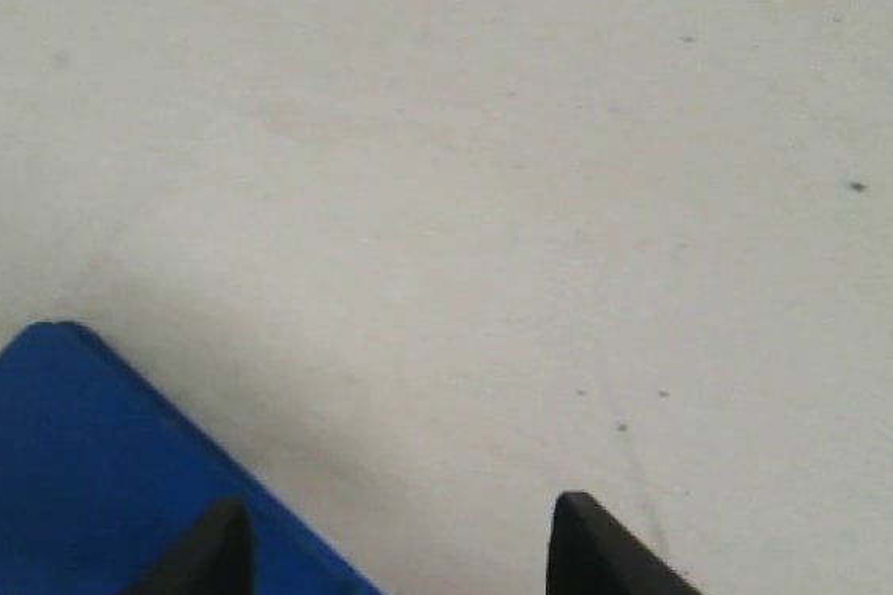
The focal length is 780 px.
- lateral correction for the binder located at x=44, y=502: Left.
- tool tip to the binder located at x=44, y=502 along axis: 1.7 centimeters.
